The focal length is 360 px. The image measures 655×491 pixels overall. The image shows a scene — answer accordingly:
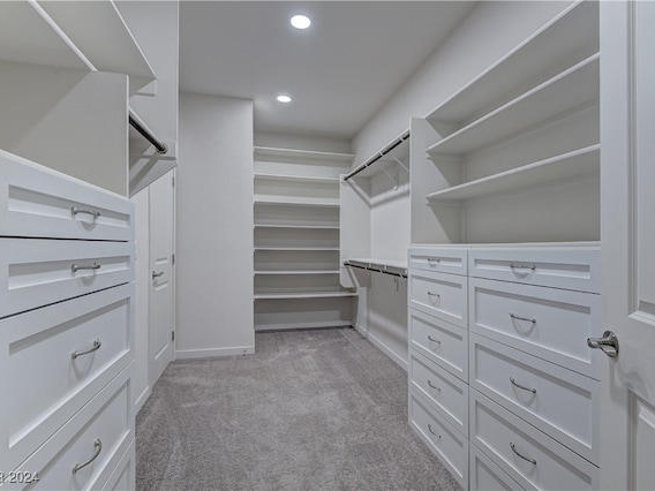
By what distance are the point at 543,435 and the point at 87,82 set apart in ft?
6.46

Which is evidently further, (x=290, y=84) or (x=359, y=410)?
(x=290, y=84)

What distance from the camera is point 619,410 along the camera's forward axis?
0.69 meters

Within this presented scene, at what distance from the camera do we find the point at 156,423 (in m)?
2.29

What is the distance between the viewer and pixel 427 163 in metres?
2.27

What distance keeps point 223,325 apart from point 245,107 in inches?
88.0

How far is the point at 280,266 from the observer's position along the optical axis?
4.64m

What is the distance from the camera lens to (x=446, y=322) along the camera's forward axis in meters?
1.81

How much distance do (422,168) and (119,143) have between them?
5.40ft

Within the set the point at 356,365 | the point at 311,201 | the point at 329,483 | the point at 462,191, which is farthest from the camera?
the point at 311,201

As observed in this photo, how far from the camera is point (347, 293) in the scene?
466 centimetres

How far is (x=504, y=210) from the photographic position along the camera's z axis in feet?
6.59

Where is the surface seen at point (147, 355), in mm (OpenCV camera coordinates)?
(-1288, 789, 2651)

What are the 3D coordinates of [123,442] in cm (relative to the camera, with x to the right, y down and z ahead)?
(-69, 67, 127)

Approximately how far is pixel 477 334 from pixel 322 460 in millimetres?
1037

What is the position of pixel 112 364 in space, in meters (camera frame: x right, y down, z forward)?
(-0.68, 0.38, 1.18)

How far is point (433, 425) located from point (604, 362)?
1.39m

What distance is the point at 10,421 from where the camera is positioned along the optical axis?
2.25 feet

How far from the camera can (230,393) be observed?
108 inches

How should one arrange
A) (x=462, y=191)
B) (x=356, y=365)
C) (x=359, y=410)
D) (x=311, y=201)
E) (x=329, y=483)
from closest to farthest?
(x=329, y=483) < (x=462, y=191) < (x=359, y=410) < (x=356, y=365) < (x=311, y=201)

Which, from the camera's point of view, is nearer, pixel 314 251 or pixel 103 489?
pixel 103 489

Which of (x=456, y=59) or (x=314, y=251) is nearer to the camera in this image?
(x=456, y=59)

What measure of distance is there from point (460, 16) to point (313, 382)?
285 cm
